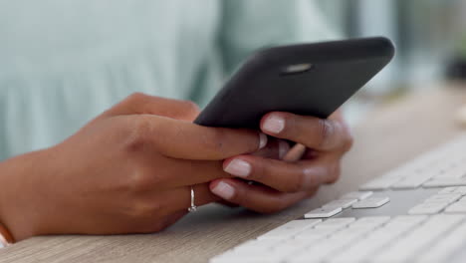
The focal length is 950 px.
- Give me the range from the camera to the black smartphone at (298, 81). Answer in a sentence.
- The estimated depth of the black smartphone at (298, 81) from the camera is 52.1 centimetres.
